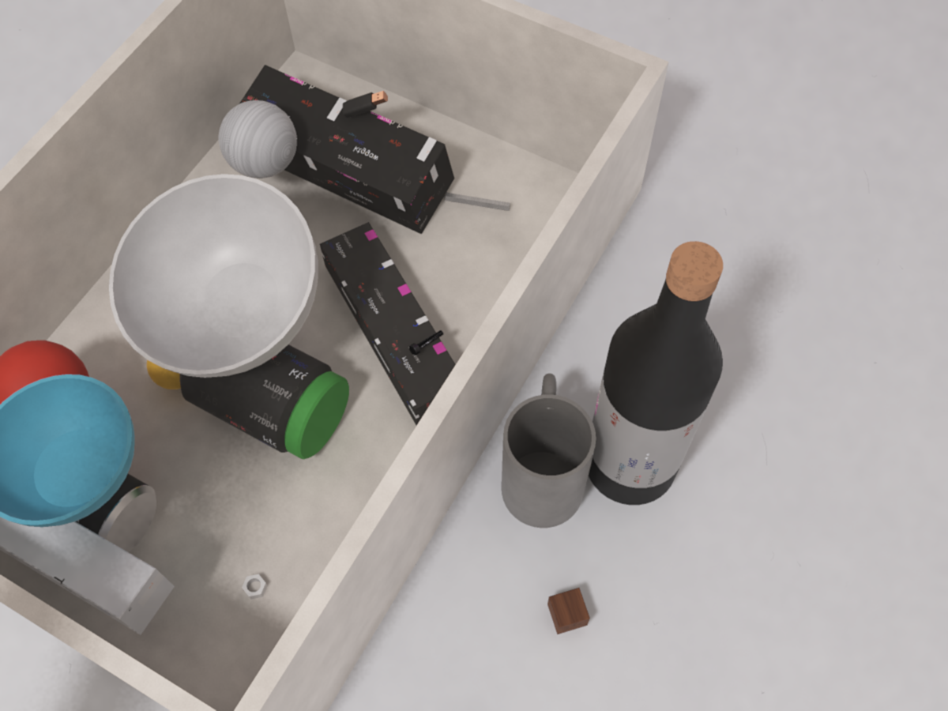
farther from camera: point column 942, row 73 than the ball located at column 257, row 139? yep
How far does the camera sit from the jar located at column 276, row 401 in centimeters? 79.5 cm
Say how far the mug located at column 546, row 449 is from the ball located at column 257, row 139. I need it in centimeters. 35.4 cm
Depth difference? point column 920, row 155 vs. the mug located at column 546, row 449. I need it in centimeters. 15.0 cm
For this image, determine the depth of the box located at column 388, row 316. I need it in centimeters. 87.4 cm
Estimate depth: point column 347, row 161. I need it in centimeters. 91.6 cm
